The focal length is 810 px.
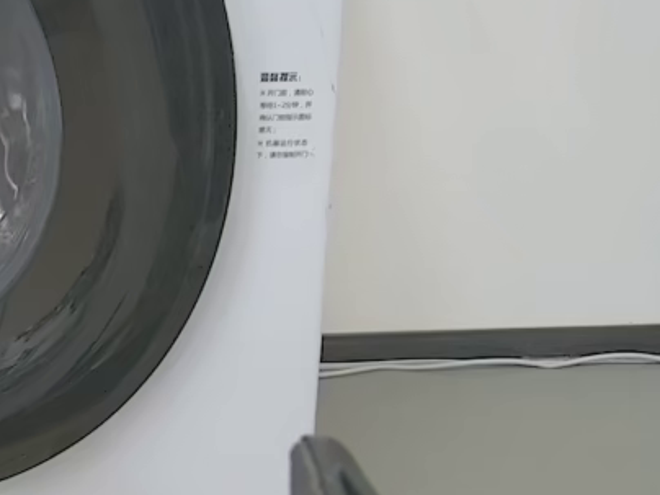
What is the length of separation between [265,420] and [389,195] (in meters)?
0.584

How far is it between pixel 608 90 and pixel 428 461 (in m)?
0.478

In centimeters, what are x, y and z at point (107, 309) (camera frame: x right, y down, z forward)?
(-13.4, 3.6, 48.3)

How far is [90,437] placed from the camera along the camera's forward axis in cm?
52.9

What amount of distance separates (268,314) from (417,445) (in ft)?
1.672

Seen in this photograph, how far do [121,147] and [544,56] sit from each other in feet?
2.311

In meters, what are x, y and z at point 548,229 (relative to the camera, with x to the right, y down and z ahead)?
(0.266, -0.016, 1.142)

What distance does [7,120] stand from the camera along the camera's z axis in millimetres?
480

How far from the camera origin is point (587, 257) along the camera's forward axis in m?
1.167

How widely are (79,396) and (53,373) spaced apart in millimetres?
24

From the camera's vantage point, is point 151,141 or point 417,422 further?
point 417,422

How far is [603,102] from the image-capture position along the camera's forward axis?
108.5 cm

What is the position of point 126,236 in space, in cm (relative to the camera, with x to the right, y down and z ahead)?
(-11.8, -0.9, 47.3)

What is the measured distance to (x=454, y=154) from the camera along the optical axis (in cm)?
108.3

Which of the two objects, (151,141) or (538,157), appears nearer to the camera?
(151,141)

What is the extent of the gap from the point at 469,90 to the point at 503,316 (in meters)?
0.313

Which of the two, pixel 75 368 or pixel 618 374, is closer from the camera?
pixel 75 368

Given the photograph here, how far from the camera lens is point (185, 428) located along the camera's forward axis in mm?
540

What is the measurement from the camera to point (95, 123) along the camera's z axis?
452 millimetres

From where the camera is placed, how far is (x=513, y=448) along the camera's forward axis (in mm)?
979

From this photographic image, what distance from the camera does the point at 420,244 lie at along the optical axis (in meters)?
1.127
